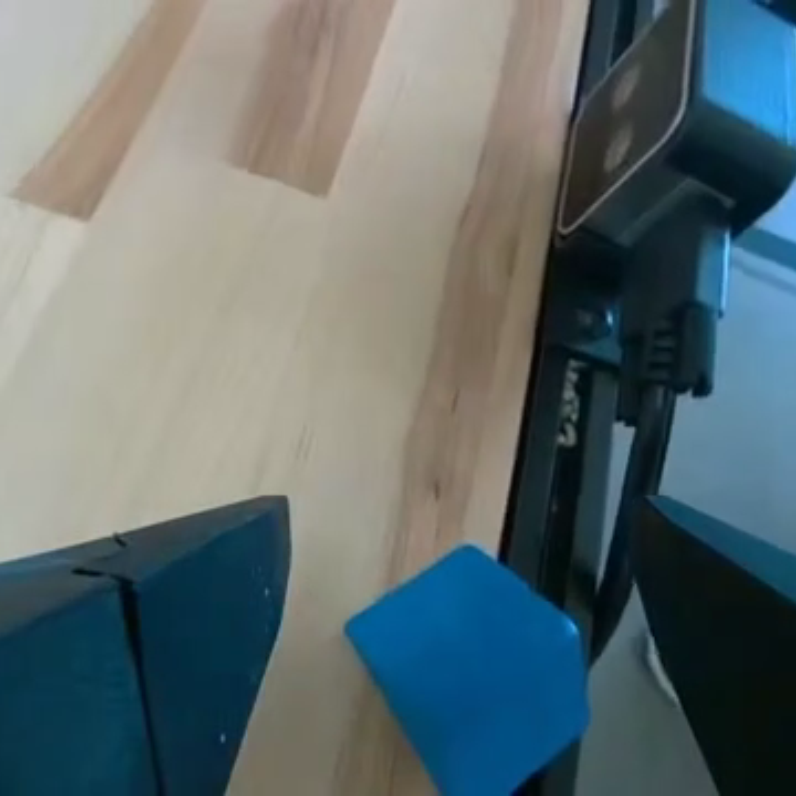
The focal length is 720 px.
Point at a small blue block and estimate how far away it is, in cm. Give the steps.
Position in the image: (465, 664)
Endpoints: (399, 722), (570, 620)
Size in the image = sqrt((570 - 399)**2 + (722 - 620)**2) = 199 px
Physical size ~ 3.4 cm
Depth = focal length * physical size / size in the image = 720 * 3.4 / 199 = 12.3 cm
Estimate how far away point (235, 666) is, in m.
0.082
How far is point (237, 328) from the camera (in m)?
0.151
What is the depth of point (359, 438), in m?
0.149
